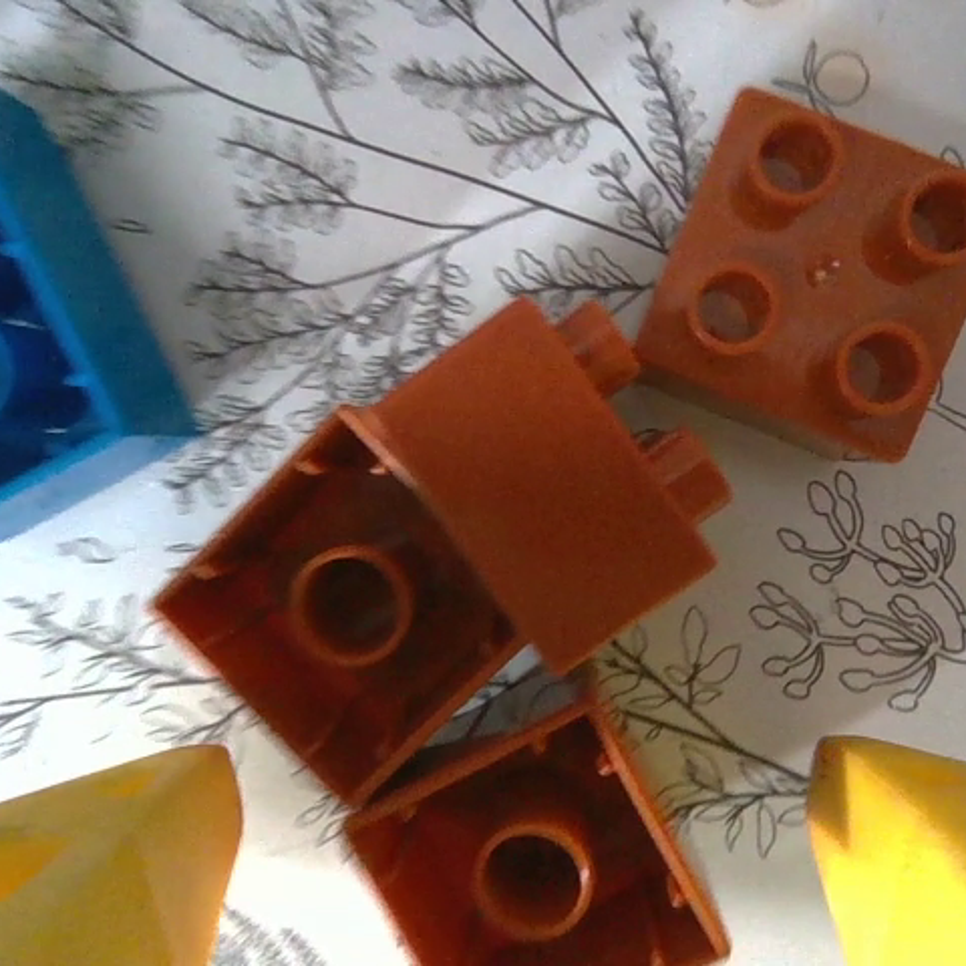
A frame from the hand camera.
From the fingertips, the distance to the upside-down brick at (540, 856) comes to 0.008 m.
